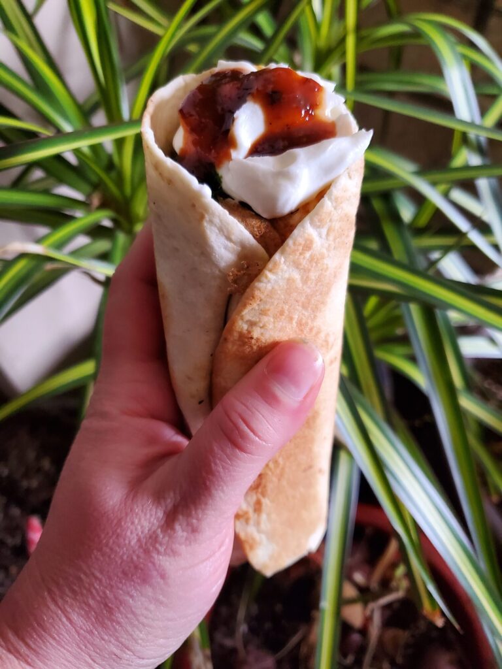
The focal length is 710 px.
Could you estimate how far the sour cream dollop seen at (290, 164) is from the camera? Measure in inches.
8.0in

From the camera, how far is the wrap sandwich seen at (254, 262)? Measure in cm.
21.3cm

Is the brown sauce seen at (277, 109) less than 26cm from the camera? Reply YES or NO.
YES

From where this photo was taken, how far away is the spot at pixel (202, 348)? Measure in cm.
23.9cm

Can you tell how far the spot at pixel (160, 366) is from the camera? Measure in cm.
29.1cm

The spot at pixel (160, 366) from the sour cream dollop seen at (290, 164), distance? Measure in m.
0.119m

